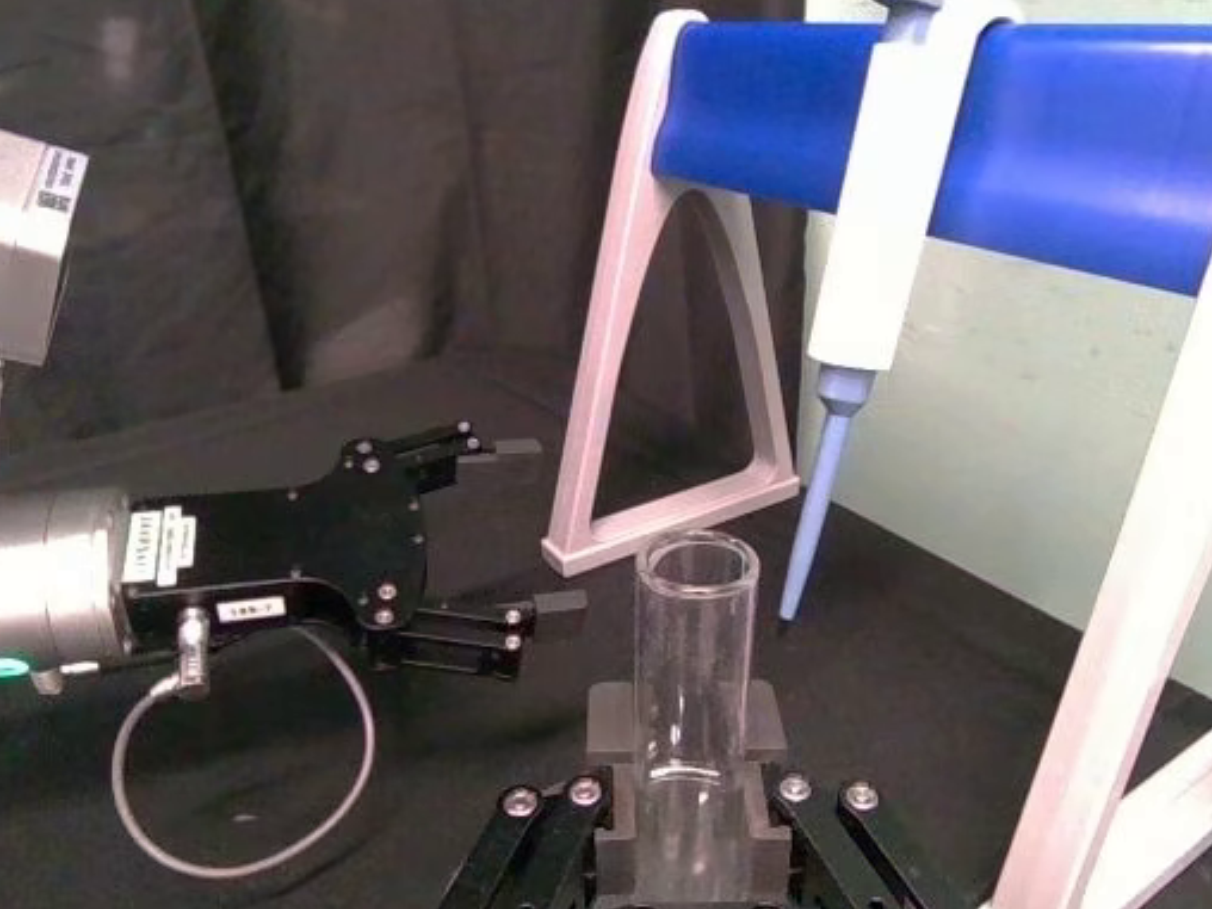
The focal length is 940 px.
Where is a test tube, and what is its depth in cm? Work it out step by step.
Location: (709, 852)
Opposite edges: (635, 715), (743, 715)
Apparent span = 743 - 635 = 108 px
Actual span ≈ 1.6 cm
Depth = focal length × actual span / apparent span = 940 × 1.6 / 108 = 13.9 cm
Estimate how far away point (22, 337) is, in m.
0.220
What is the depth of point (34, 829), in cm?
35.6
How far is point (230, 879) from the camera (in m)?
0.334
